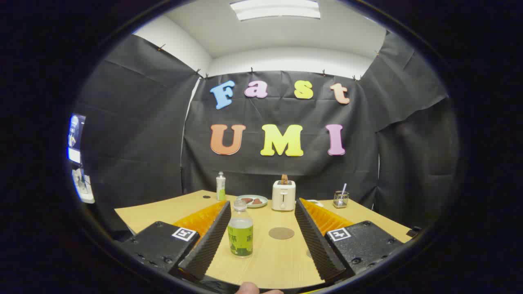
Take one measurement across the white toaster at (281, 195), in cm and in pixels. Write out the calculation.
Actual size: about 11.4 cm
Edges: (272, 195), (295, 195)
Size in pixels = 295 - 272 = 23 px
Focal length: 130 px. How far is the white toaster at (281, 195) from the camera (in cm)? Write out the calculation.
Depth = focal length * actual size / size in pixels = 130 * 11.4 / 23 = 64.4 cm
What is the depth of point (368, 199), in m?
0.811
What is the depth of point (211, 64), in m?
1.413
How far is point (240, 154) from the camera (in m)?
1.000
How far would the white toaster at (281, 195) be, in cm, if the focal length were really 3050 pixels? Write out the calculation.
Depth = focal length * actual size / size in pixels = 3050 * 11.4 / 23 = 1511.7 cm
